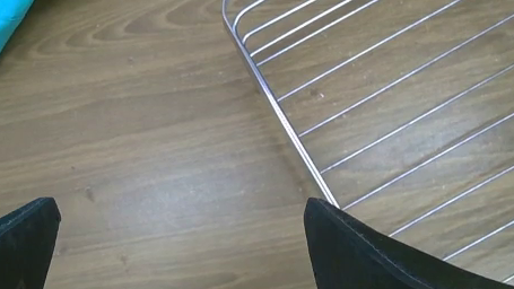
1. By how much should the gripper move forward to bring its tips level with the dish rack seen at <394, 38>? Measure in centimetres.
20.9
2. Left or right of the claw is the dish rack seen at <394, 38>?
right
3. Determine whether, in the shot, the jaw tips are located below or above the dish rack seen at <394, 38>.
below
